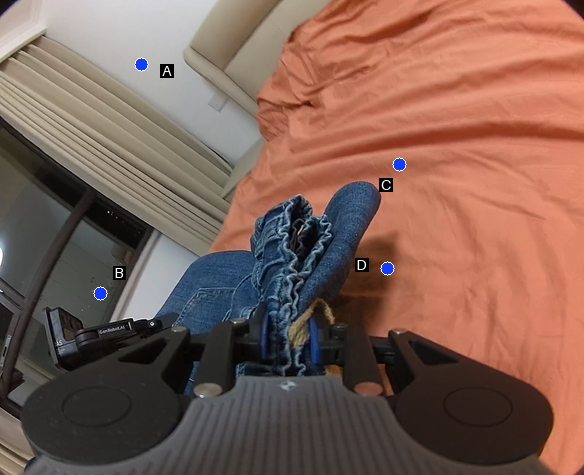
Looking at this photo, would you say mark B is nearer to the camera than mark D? no
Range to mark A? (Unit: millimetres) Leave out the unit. 1145
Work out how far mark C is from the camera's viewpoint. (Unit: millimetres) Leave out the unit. 276
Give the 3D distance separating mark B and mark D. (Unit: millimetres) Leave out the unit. 1839
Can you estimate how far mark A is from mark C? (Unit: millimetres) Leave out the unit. 1627
